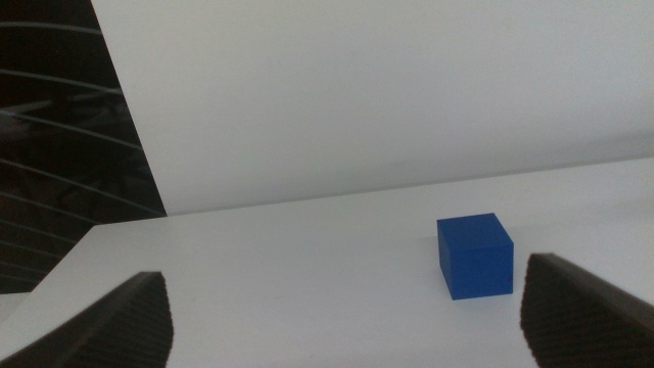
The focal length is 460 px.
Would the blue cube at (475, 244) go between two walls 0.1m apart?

Yes.

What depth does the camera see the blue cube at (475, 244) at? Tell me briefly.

The camera sees the blue cube at (475, 244) at a depth of 37.1cm.

